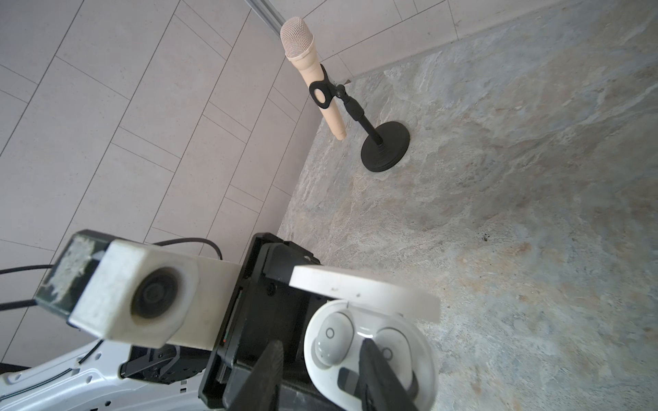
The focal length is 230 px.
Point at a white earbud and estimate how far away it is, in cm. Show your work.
Pixel: (334, 337)
Edges: (318, 332), (350, 345)
Apparent size = √((350 − 318)² + (345 − 332)²) = 35 px
True size ≈ 1.4 cm
Depth = focal length × true size ÷ apparent size = 230 × 1.4 ÷ 35 = 9.2 cm
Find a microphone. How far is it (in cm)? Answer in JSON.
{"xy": [298, 40], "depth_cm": 34.1}
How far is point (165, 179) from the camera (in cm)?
58.5
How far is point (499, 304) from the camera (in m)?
0.309
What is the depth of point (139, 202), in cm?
56.2
